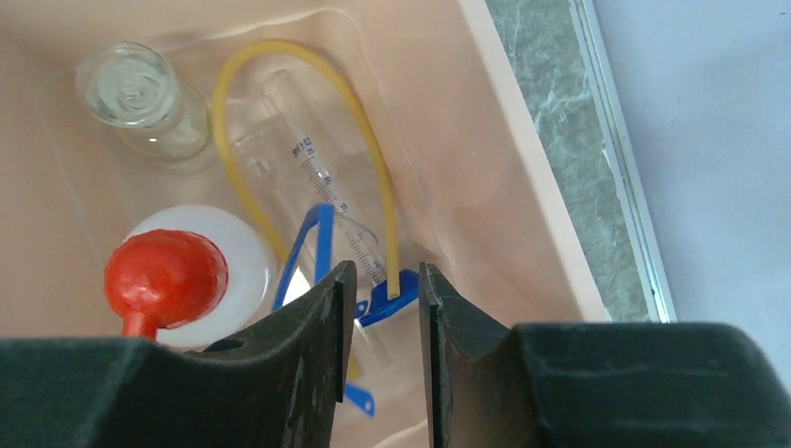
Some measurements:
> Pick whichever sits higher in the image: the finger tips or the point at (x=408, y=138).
In the image, the point at (x=408, y=138) appears higher than the finger tips.
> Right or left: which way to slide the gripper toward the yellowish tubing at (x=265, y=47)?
Going by the photo, left.
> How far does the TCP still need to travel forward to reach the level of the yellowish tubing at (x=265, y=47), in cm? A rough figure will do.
Close to 16 cm.
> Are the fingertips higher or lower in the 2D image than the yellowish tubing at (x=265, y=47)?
The fingertips are lower in the 2D image.
